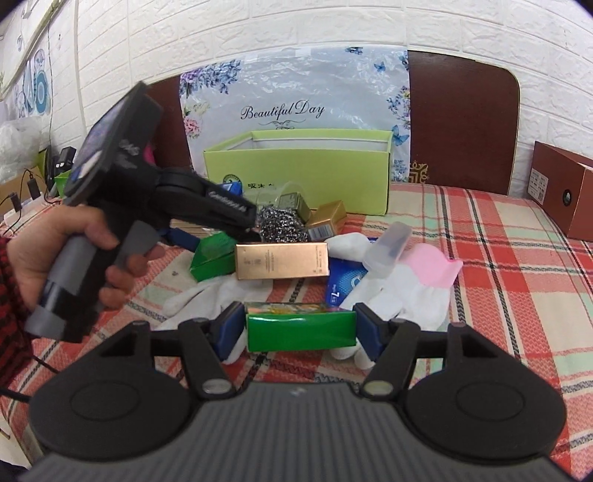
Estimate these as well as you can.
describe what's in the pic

A gripper with blue-tipped jaws holds a green box over a plaid-covered table with a pile of small boxes and gloves, a lime-green box behind them, and a hand holding another device at left.

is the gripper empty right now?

no, it's holding something

Q: distance between the pink cloth @ (430, 266) and the copper box @ (282, 261)? A rough figure will do.

14 cm

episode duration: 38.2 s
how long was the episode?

38.2 s

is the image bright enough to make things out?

yes, well lit

How far is the blue packet @ (342, 282) located from the plaid cloth @ (500, 277)? A rough figure will do.

18 cm

